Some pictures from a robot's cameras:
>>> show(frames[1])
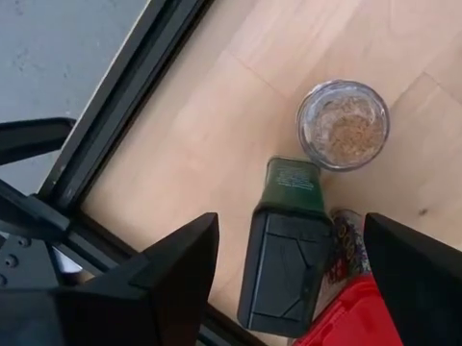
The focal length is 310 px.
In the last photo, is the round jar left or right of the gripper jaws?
right
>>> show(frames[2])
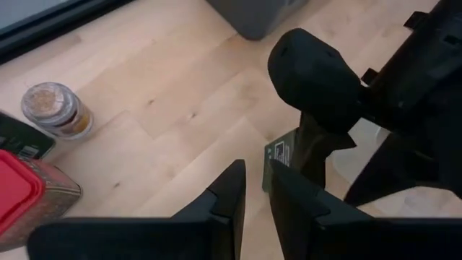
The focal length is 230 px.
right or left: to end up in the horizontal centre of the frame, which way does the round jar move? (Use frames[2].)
right
